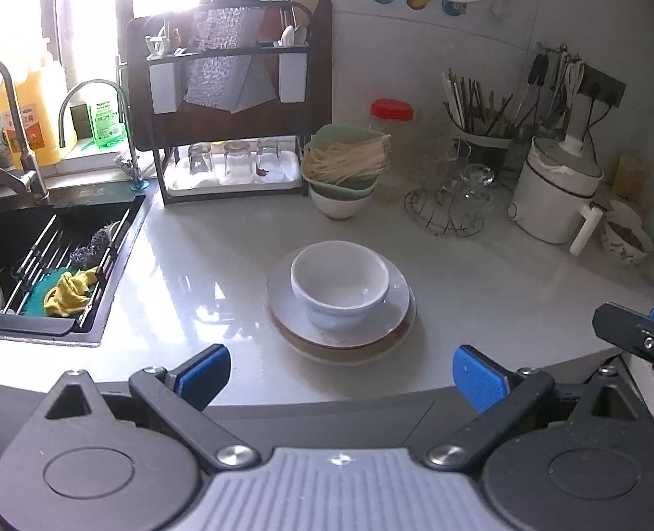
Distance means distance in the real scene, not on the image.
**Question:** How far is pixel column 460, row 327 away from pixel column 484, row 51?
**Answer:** 62.4 cm.

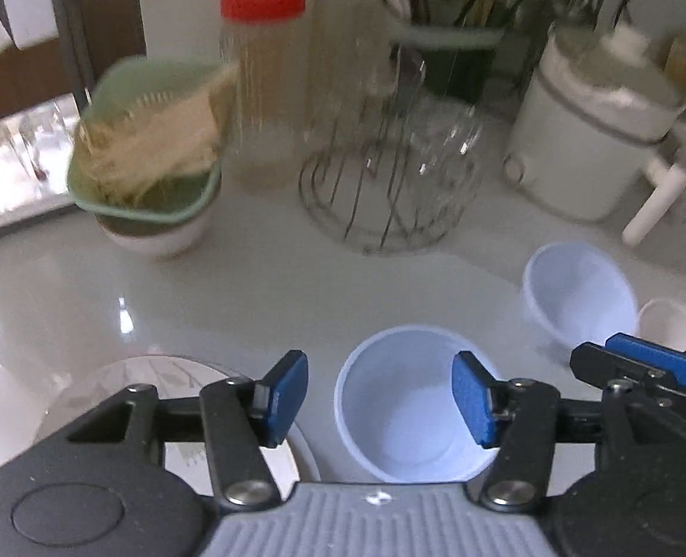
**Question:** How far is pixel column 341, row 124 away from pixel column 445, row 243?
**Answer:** 15.2 cm.

